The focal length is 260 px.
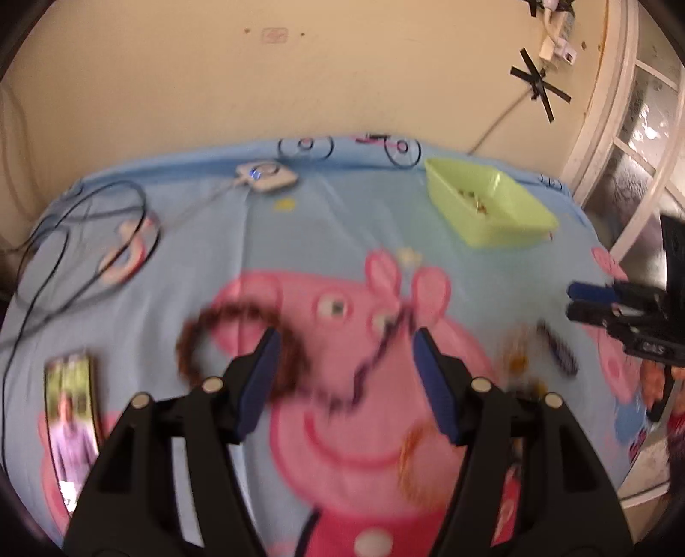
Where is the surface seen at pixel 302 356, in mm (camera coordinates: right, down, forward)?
(-32, 61, 183)

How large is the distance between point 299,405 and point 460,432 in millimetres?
124

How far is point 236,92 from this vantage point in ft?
0.96

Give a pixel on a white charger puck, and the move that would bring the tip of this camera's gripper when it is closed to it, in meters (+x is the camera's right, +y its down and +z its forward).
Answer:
(268, 176), offset (-0.104, -0.163, 0.199)

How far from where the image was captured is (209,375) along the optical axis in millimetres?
160

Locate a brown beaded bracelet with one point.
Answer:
[240,347]

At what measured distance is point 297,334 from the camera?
19.4cm

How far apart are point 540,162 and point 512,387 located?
1.970 feet

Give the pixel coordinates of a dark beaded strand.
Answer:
(377, 356)

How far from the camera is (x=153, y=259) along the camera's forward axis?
0.735 feet

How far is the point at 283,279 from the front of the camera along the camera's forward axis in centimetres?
22.8

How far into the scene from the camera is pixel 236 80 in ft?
0.92

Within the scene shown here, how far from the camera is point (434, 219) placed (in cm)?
32.2

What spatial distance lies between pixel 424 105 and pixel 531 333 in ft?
1.25

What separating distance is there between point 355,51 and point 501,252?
1.146 feet

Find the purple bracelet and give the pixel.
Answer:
(559, 349)

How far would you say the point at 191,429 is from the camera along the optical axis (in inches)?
2.08

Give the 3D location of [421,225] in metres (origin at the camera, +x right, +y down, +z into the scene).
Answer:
(0.092, -0.056, 0.309)

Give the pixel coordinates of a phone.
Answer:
[73, 420]

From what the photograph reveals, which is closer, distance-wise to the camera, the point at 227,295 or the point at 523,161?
the point at 227,295

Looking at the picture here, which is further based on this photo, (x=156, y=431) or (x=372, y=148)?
(x=372, y=148)

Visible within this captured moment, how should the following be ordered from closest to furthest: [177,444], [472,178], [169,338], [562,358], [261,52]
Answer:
[177,444] → [169,338] → [562,358] → [261,52] → [472,178]
